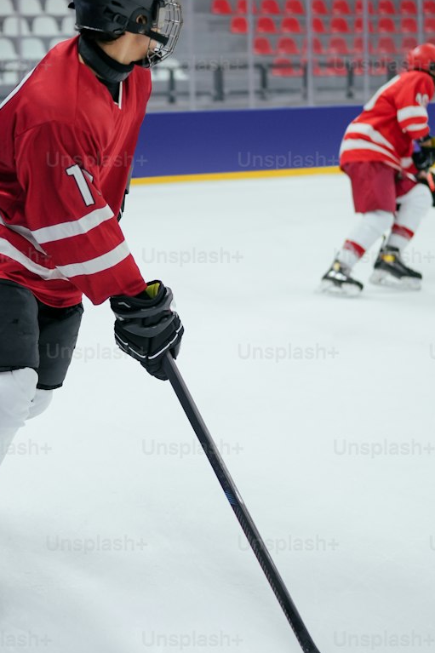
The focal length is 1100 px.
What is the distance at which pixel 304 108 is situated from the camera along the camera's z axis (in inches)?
418

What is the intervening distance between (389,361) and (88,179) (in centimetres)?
234

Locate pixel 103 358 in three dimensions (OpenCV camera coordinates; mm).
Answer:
(-418, 118, 4014)

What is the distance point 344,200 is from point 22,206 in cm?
678

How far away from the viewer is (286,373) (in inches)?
151

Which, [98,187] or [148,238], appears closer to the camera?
[98,187]

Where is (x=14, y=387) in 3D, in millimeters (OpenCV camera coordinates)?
(-381, 115, 2052)

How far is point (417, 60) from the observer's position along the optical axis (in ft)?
17.1

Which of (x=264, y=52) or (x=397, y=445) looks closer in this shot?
(x=397, y=445)

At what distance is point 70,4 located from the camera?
2.09m

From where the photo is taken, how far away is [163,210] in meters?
8.15

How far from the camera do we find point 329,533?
2518 millimetres

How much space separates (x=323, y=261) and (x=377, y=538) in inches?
144

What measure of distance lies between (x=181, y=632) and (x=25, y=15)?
8.62 metres

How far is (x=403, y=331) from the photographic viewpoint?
447 centimetres

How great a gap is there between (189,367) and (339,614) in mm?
1787

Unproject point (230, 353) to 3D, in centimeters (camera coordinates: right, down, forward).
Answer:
(5, 10, 407)

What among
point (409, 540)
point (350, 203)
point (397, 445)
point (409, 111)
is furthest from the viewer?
point (350, 203)

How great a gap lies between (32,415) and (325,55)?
929cm

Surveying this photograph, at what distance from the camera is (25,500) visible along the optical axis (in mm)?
2697

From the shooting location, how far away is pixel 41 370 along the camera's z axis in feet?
7.37

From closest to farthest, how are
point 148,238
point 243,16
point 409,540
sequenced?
point 409,540 < point 148,238 < point 243,16

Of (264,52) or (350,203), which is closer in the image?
(350,203)
